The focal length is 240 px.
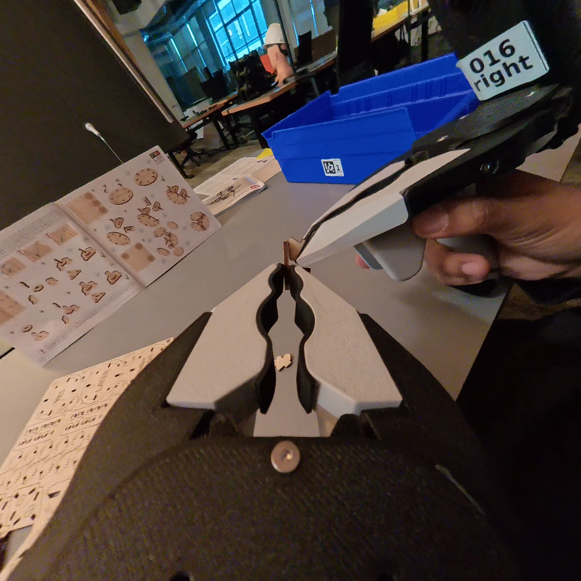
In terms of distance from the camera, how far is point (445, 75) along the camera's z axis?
1.275ft

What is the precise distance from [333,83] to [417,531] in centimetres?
321.4

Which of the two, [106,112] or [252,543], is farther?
[106,112]

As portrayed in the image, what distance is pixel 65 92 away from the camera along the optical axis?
37.3 cm

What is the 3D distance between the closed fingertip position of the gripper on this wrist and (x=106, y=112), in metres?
0.476

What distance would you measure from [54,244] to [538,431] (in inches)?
21.72

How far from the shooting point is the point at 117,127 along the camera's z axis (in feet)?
1.330

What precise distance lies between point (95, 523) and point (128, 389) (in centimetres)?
3.0

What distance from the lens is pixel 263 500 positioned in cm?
4.4

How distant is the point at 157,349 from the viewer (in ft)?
0.963

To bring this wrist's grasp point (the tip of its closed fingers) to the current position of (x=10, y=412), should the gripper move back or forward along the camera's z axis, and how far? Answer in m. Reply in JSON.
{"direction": "forward", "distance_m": 0.159}

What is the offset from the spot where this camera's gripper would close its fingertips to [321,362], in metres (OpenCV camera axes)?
(0.009, 0.037, -0.077)

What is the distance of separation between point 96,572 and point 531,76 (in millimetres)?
246

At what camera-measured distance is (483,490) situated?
0.160ft

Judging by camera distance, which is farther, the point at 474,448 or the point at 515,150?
the point at 515,150

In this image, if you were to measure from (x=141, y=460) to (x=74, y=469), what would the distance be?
10.40 inches

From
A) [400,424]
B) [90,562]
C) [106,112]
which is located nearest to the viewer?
[90,562]

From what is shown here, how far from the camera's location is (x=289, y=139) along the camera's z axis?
16.83 inches

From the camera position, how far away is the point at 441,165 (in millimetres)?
121

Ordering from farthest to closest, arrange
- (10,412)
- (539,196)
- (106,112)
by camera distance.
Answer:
(106,112) > (10,412) > (539,196)

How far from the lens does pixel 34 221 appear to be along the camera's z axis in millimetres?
345

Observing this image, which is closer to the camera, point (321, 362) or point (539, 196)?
point (321, 362)

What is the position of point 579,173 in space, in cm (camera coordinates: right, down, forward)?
(146.4, -59.5, 123.7)

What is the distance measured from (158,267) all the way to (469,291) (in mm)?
445

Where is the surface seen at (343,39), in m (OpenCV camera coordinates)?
(0.373, -1.770, 1.721)

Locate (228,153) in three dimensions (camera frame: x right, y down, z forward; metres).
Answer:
(-1.090, -2.382, 4.250)

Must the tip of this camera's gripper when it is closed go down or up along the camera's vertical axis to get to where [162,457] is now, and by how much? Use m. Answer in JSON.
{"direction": "down", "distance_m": 0.049}
